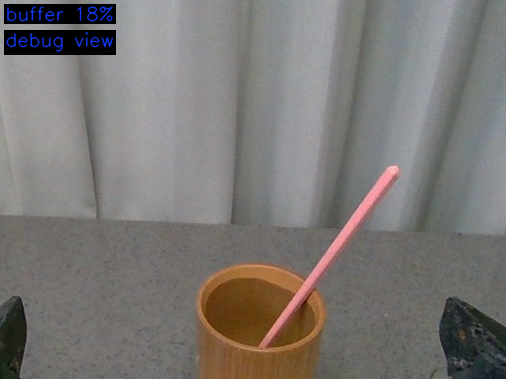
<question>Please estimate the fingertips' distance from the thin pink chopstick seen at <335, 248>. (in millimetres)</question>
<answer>~228 millimeters</answer>
